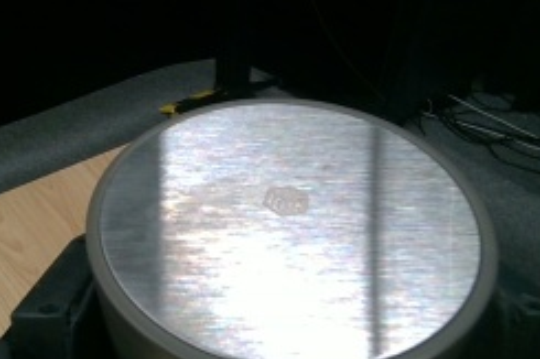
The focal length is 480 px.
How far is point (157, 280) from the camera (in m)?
0.06
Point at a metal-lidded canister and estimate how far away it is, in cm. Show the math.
Position in the image: (294, 243)
Edge pixels: (102, 292), (490, 292)
Size in pixels = 490 − 102 = 388 px
Actual size ≈ 5.0 cm
Distance = focal length × actual size / size in pixels = 480 × 5.0 / 388 = 6.2 cm
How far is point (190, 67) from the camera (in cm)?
175.4
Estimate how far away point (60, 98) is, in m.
1.51
